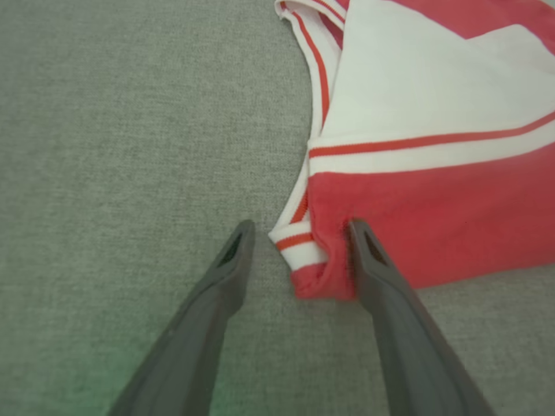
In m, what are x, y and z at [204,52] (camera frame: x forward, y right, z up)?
(0.138, -0.035, 0.074)

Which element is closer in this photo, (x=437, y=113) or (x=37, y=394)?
(x=37, y=394)

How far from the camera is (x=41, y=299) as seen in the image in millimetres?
87

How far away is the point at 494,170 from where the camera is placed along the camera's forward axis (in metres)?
0.12

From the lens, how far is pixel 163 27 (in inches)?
5.63

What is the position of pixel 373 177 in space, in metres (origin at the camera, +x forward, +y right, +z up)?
(0.112, 0.039, 0.012)

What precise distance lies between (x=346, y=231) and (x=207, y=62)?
101 millimetres

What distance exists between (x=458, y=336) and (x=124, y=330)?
11.3 centimetres

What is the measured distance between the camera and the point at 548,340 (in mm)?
96

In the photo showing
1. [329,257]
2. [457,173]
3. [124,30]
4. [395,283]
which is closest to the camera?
[395,283]

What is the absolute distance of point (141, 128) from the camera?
4.52 inches

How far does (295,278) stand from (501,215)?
0.10 meters

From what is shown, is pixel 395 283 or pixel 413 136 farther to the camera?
pixel 413 136

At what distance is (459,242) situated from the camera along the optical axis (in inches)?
4.23

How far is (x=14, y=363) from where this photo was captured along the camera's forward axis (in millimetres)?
80

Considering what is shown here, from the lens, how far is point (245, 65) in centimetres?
13.6

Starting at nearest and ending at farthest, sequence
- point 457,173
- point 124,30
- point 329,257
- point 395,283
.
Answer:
point 395,283, point 329,257, point 457,173, point 124,30

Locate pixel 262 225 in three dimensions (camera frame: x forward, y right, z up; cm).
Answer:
(10.2, -0.5, -0.6)

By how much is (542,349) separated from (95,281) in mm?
164

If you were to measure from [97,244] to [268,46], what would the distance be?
0.12 metres

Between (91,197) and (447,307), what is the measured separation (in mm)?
136

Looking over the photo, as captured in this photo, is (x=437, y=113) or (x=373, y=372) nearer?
(x=373, y=372)

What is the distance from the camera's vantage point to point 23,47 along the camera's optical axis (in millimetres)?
129
